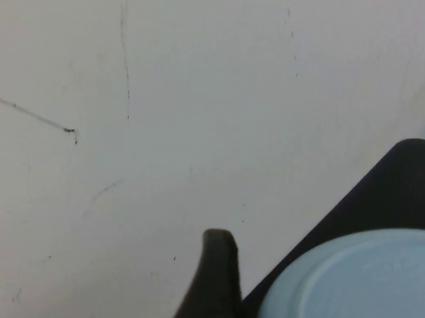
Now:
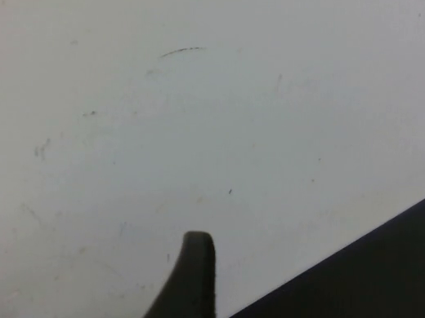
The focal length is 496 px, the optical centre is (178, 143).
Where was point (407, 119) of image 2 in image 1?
[313, 148]
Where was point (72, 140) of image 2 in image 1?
[37, 288]
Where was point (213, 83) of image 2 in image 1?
[139, 200]
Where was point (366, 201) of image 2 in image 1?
[296, 219]
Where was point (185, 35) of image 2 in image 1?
[107, 181]
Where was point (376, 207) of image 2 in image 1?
[307, 219]
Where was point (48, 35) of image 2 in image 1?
[2, 230]
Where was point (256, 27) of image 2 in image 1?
[162, 149]
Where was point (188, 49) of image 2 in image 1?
[112, 188]
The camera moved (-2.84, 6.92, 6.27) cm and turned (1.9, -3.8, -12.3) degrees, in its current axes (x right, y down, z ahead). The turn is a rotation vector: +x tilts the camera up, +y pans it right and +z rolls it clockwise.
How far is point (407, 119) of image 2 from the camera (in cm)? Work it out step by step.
Same point in image 1: (313, 148)
Lens distortion: small
With the camera's turn undone = (313, 148) rotated by (-1.9, 3.8, 12.3) degrees = (343, 197)
Shift in y = 197 - 119 = 78 px
Pixels from centre = 197 - 143 = 54 px
Depth = (focal length * move down - pixels from centre * move ahead) / shift = (496 * 6.92 - 54 * 6.27) / 78 = (3432.32 - 338.58) / 78 = 3093.74 / 78 = 39.7 cm
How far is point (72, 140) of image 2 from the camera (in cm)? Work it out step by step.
Same point in image 1: (37, 288)
Lens distortion: small
With the camera's turn undone = (37, 288) rotated by (-1.9, 3.8, 12.3) degrees = (42, 273)
Shift in y = 273 - 140 = 133 px
Pixels from centre = 273 - 143 = 130 px
Depth = (focal length * move down - pixels from centre * move ahead) / shift = (496 * 6.92 - 130 * 6.27) / 133 = (3432.32 - 815.1) / 133 = 2617.22 / 133 = 19.7 cm
